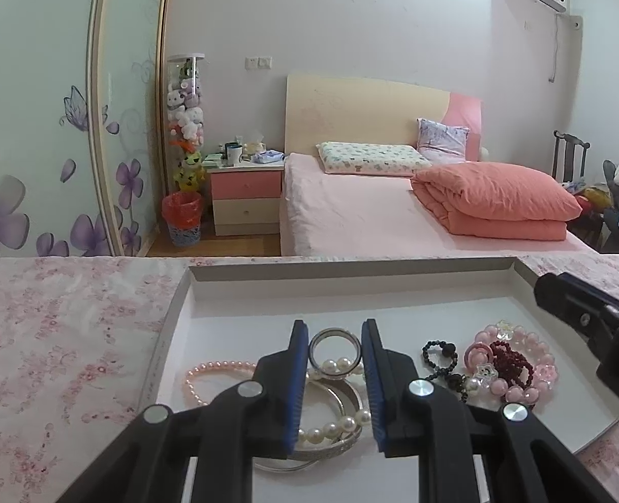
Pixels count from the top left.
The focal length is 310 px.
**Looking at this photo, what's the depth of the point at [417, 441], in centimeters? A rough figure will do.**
6

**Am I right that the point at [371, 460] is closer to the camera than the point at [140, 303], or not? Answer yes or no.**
yes

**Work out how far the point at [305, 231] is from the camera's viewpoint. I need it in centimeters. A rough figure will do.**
110

